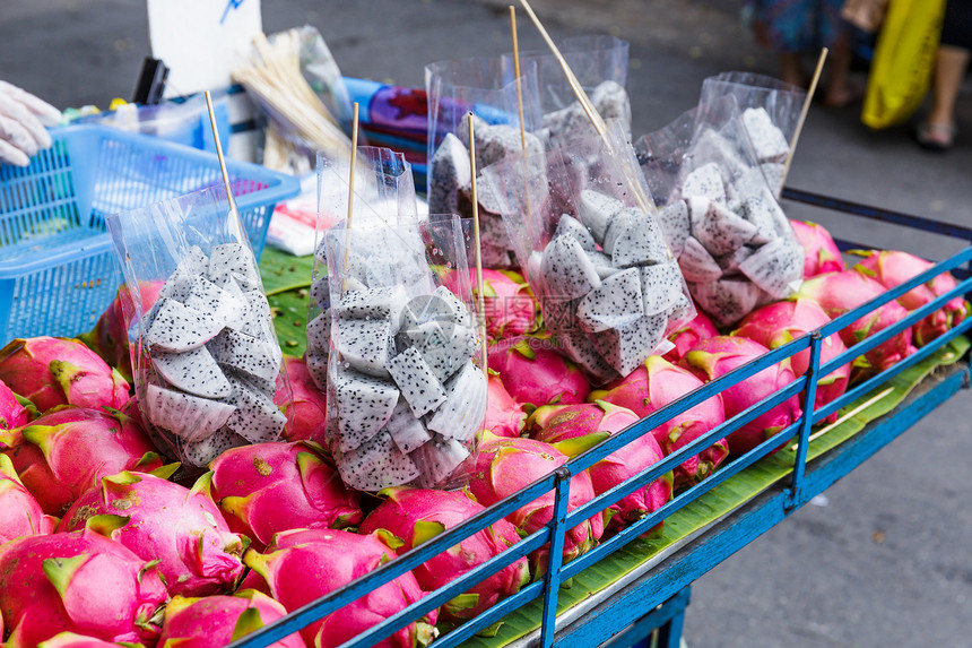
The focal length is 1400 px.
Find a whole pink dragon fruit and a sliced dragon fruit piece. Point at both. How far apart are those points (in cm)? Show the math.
Whole pink dragon fruit: pixel (164, 529), depth ≈ 95.4 cm
Sliced dragon fruit piece: pixel (185, 413), depth ≈ 100.5 cm
Difference across the image ≈ 7.6 cm
Depth difference = 100.5 − 95.4 = 5.1 cm
Straight-line distance = √(difference across the image² + depth difference²) = √(7.6² + 5.1²) = 9.2 cm
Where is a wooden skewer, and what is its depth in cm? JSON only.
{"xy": [477, 245], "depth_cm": 111.9}
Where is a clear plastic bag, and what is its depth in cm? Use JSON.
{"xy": [199, 328], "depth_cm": 98.9}
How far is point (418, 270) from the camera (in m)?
1.04
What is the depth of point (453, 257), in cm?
105.2
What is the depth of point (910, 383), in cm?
137.3
